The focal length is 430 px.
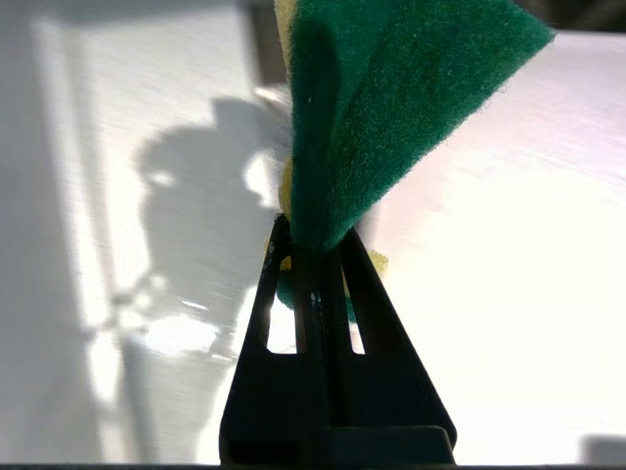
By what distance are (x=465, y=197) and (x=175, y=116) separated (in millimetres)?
290

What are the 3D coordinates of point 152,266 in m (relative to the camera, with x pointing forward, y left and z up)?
(0.387, 0.151, -0.030)

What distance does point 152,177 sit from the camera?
1.291ft

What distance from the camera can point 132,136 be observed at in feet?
1.29

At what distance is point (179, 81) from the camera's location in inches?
15.86

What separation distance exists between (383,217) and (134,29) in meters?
0.30

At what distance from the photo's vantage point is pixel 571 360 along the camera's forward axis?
0.43m

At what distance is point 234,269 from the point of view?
39.8 cm

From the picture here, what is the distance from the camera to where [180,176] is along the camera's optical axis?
398mm

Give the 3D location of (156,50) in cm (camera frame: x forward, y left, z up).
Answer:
(39.9, 15.2, 17.9)

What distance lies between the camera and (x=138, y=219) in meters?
0.39

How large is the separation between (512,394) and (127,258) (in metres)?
0.39

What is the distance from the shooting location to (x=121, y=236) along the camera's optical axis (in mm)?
385

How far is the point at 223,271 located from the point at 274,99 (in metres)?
0.18

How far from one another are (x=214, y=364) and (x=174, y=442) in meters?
0.08

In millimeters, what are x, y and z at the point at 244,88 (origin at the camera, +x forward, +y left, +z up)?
(416, 68, 145)

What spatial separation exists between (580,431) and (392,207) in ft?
0.93

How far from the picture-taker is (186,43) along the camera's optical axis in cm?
40.5
